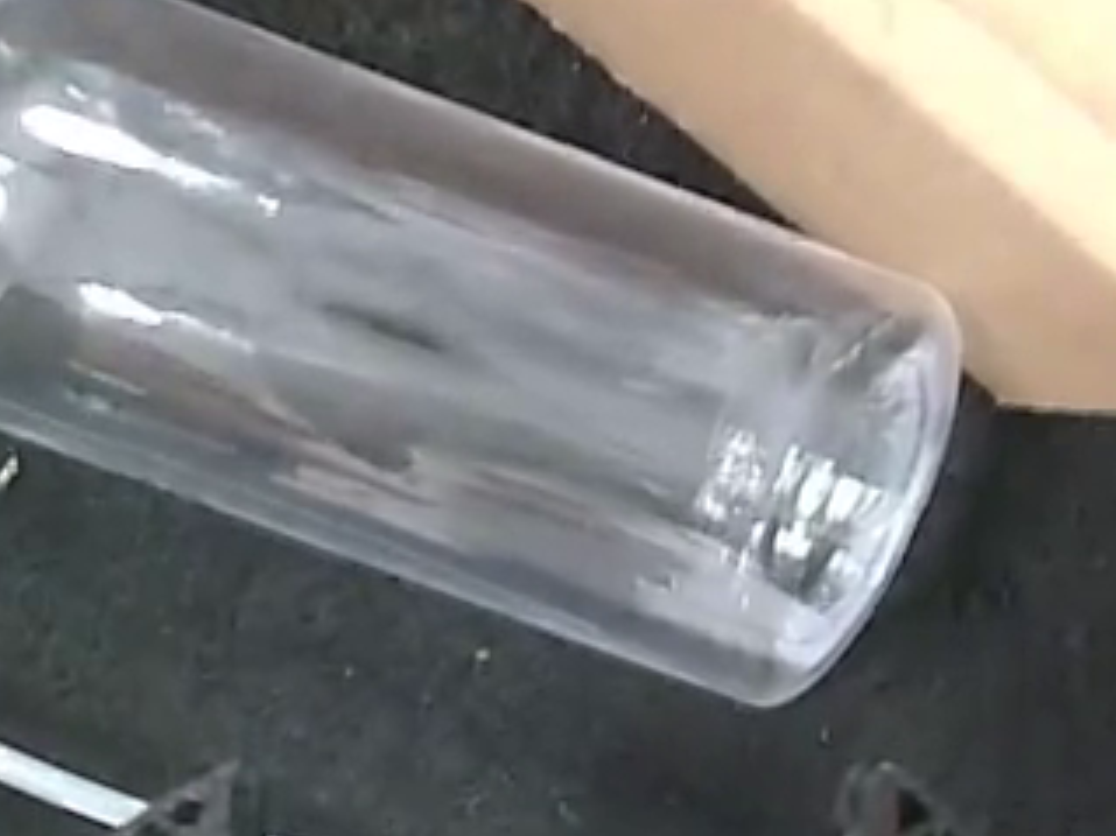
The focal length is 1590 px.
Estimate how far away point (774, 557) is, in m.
0.135
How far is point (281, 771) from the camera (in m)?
0.170
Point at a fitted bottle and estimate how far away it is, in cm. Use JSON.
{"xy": [232, 267], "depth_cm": 13.3}
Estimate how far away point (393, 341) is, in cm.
13.3
